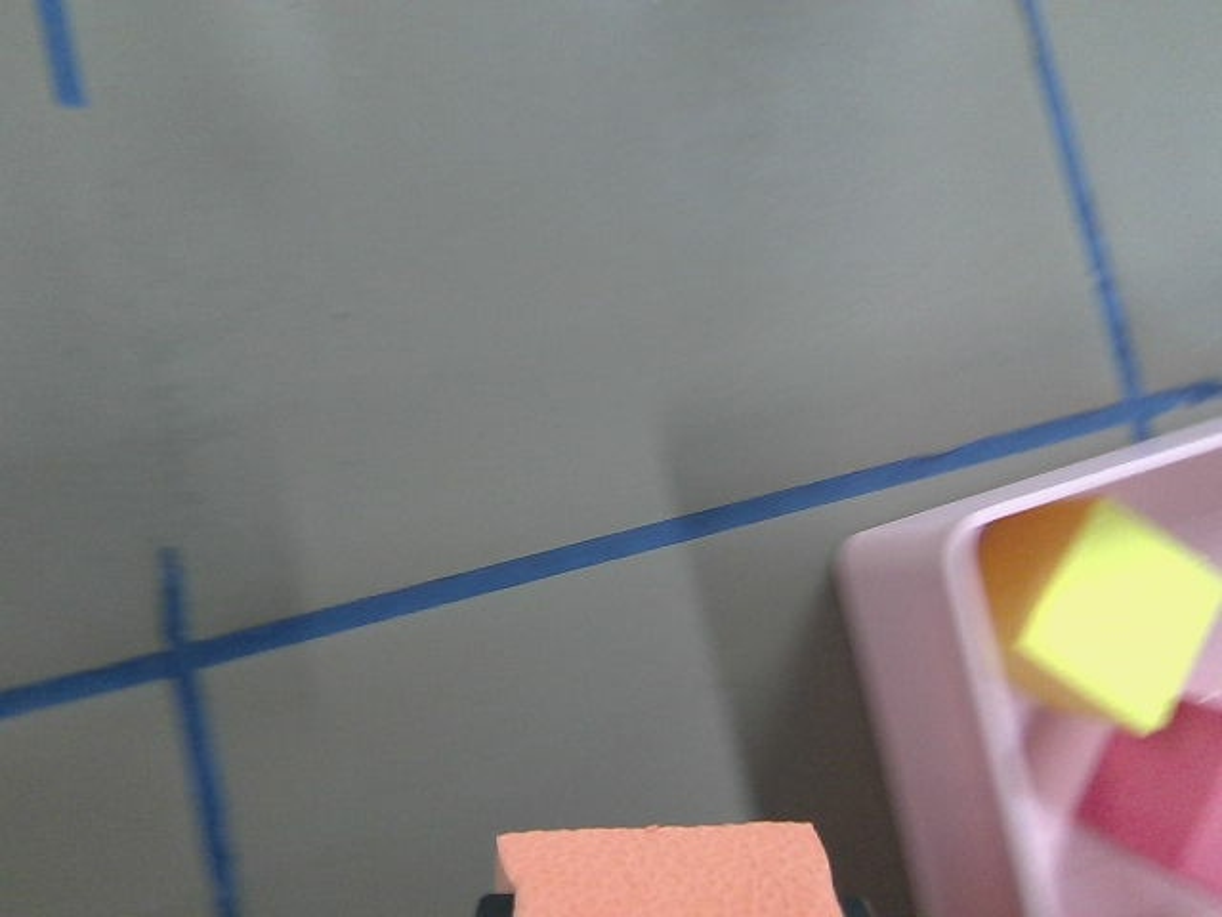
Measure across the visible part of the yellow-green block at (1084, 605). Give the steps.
Real size ~ 7.7 cm
Endpoints: (1041, 700), (1128, 511)
Size in the image = sqrt((1128 - 1041)**2 + (700 - 511)**2) = 208 px
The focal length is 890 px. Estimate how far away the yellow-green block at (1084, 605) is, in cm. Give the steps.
Depth = focal length * real size / size in the image = 890 * 7.7 / 208 = 32.9 cm
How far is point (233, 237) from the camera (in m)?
0.31
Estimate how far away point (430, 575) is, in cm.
31.5
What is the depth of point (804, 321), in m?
0.35
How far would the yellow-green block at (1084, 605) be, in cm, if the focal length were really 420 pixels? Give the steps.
Depth = focal length * real size / size in the image = 420 * 7.7 / 208 = 15.5 cm
